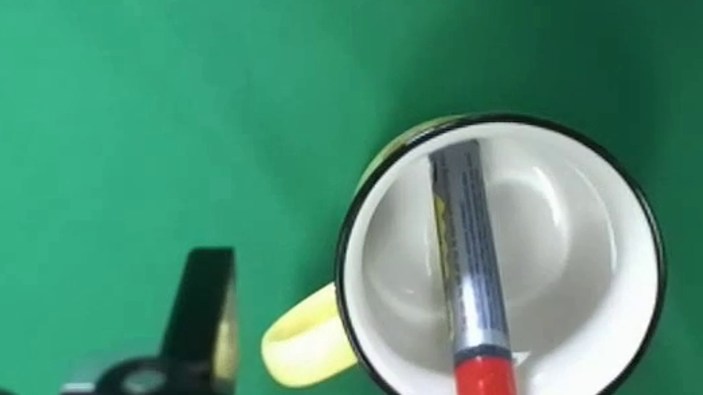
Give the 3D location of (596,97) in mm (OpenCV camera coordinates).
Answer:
(90, -37, 367)

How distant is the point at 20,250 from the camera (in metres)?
0.370

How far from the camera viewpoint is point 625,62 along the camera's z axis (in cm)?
36.5

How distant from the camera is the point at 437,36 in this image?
36.2cm

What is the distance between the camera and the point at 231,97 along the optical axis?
0.363m

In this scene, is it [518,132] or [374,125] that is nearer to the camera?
[518,132]

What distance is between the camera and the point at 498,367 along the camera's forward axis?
0.279 metres

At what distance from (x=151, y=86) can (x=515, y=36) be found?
13.6 centimetres

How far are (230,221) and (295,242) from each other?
2.6 centimetres

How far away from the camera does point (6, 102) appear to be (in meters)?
0.361

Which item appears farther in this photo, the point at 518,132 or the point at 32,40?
the point at 32,40

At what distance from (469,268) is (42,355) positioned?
176 millimetres

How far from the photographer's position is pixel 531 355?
0.309 meters

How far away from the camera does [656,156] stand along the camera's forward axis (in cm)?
37.1

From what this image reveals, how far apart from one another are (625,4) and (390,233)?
12.2 cm

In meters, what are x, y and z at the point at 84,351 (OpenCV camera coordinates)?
(-0.103, 0.059, 0.376)

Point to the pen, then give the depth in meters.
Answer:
(475, 261), 0.303 meters

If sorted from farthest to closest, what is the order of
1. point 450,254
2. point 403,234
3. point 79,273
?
point 79,273 → point 403,234 → point 450,254
